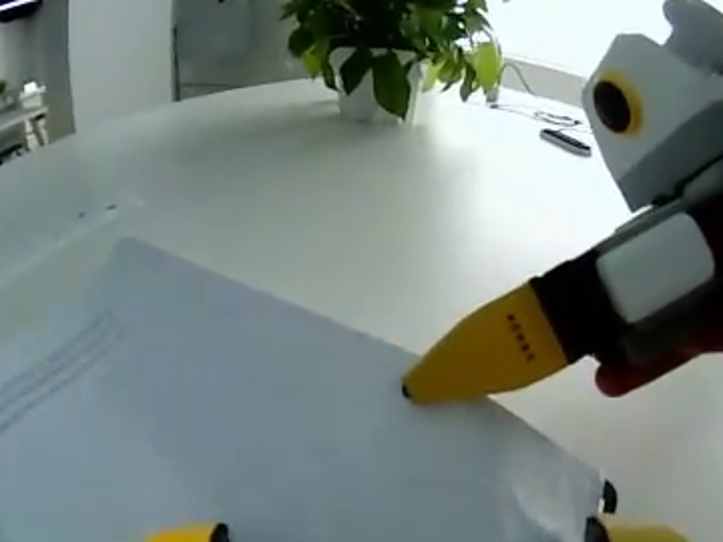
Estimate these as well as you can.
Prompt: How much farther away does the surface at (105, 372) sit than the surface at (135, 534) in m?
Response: 0.067 m

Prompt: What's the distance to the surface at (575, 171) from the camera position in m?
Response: 0.549 m

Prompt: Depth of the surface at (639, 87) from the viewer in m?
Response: 0.123 m

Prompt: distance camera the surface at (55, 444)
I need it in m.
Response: 0.137 m

